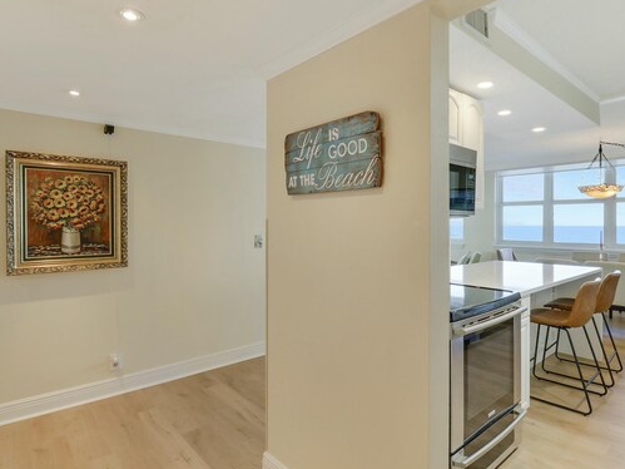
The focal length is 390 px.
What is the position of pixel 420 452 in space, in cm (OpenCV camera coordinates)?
(40, 80, 142)

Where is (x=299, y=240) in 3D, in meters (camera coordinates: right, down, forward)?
(-0.06, 0.03, 1.99)

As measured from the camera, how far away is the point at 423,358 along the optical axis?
1411mm

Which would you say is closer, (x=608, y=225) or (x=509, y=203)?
(x=608, y=225)

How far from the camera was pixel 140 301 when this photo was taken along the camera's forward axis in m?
3.50

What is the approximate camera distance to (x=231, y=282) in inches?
158

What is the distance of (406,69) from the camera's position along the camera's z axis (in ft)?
4.74

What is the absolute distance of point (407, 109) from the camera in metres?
1.44

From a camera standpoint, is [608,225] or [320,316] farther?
[608,225]

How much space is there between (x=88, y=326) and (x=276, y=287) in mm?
1979

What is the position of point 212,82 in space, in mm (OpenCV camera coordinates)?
(-611, -941, 2449)

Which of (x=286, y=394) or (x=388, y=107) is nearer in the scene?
(x=388, y=107)

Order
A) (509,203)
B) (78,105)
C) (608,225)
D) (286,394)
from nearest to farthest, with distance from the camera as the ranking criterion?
(286,394)
(78,105)
(608,225)
(509,203)

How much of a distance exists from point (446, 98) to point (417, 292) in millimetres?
731

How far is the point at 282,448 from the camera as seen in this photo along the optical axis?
210cm

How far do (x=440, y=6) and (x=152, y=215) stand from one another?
9.62ft

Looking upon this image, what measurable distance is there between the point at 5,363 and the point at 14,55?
6.90 feet

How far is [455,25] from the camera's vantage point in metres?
1.69

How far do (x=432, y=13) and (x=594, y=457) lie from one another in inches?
99.7

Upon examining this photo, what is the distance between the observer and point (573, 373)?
334 cm

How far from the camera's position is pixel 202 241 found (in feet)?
12.5

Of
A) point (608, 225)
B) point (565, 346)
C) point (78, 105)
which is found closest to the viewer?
point (78, 105)

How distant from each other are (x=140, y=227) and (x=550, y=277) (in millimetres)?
3405
